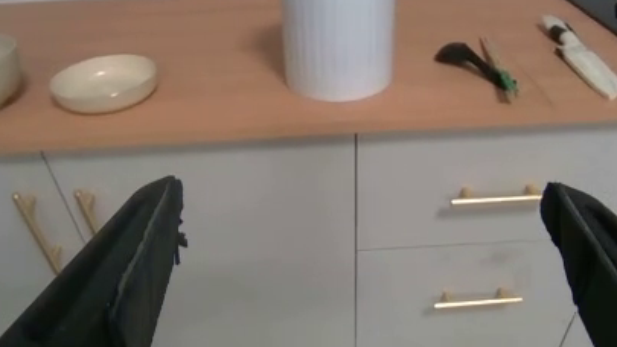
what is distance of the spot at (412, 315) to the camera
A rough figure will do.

approx. 0.82 metres

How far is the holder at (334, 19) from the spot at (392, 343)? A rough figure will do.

approx. 0.57 metres

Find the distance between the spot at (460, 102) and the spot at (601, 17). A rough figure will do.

approx. 0.42 metres

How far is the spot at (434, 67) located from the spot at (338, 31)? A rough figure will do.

approx. 0.18 metres

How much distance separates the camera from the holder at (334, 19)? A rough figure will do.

approx. 0.56 metres

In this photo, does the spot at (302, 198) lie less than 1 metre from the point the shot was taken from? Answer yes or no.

yes

